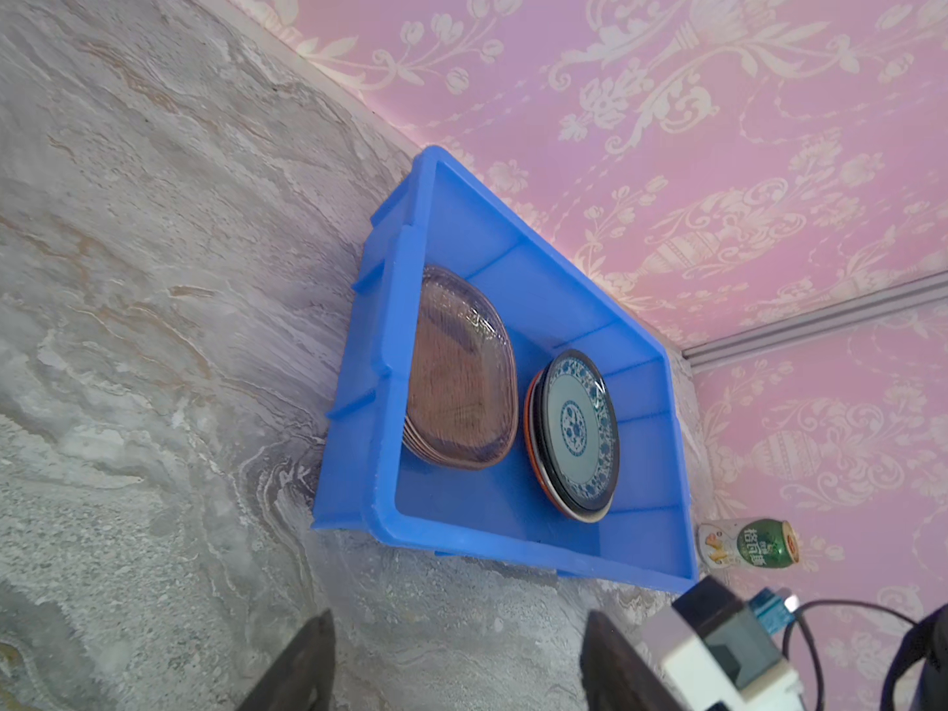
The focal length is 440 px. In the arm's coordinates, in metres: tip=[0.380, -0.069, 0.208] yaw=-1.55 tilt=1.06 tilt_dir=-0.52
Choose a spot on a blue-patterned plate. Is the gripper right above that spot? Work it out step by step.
Blue-patterned plate: at (575, 412)
Spot straight below the gripper: (195, 603)
Offset right in the image ~ 0.322 m
Offset up in the image ~ 0.159 m
Image right, in the arm's axes = (cos(yaw), sin(yaw)) = (cos(-1.55), sin(-1.55)) = (0.021, -1.000)
Image up, in the arm's axes = (-sin(yaw), cos(yaw)) = (1.000, 0.021)
Move = offset right * image right + offset up * image up = 0.322 * (0.021, -1.000) + 0.159 * (1.000, 0.021) = (0.166, -0.319) m
Target = tip + move = (0.380, -0.069) + (0.166, -0.319) = (0.546, -0.388) m
Distance to move = sqrt(0.166**2 + (-0.319)**2) = 0.360 m
Lined up (within 0.02 m)? 0.360 >= 0.02, so no
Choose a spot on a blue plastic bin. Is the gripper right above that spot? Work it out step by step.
Blue plastic bin: at (487, 513)
Spot straight below the gripper: (195, 603)
Offset right in the image ~ 0.213 m
Offset up in the image ~ 0.057 m
Image right, in the arm's axes = (cos(yaw), sin(yaw)) = (cos(-1.55), sin(-1.55)) = (0.021, -1.000)
Image up, in the arm's axes = (-sin(yaw), cos(yaw)) = (1.000, 0.021)
Move = offset right * image right + offset up * image up = 0.213 * (0.021, -1.000) + 0.057 * (1.000, 0.021) = (0.061, -0.212) m
Target = tip + move = (0.380, -0.069) + (0.061, -0.212) = (0.441, -0.281) m
Distance to move = sqrt(0.061**2 + (-0.212)**2) = 0.221 m
Lined up (within 0.02 m)? 0.221 >= 0.02, so no
